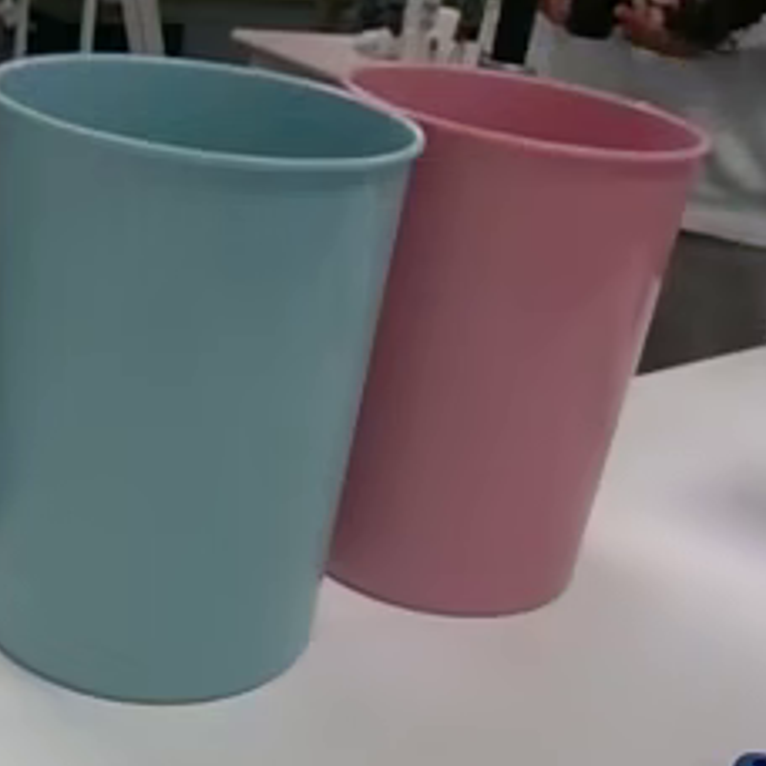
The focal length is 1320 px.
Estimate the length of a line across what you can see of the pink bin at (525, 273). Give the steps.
Actual size ≈ 24.3 cm
Opposite edges: (508, 612), (530, 82)
Apparent size = √((530 - 508)² + (612 - 82)²) = 530 px
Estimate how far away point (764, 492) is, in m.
0.763
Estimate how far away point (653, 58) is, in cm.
121.4
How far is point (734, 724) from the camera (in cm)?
53.8
